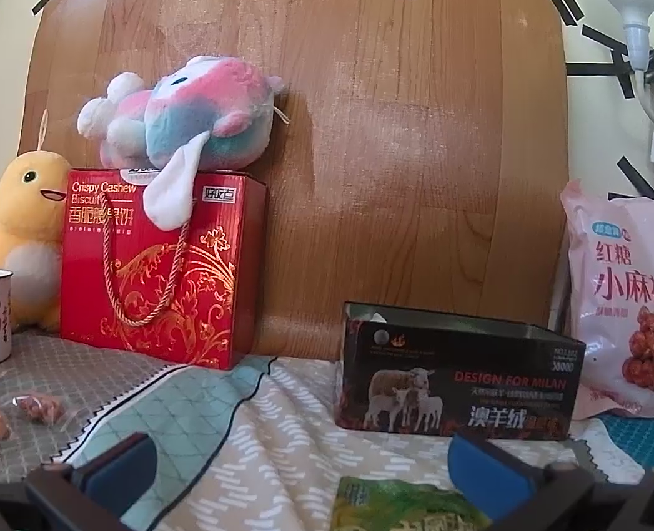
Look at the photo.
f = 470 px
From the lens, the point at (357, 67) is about 52.7 centimetres away.
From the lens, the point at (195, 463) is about 25.2 centimetres away.
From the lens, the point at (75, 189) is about 45.4 centimetres away.
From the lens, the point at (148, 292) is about 45.5 centimetres away.
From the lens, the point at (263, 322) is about 55.7 centimetres away.
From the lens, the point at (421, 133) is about 52.0 centimetres away.
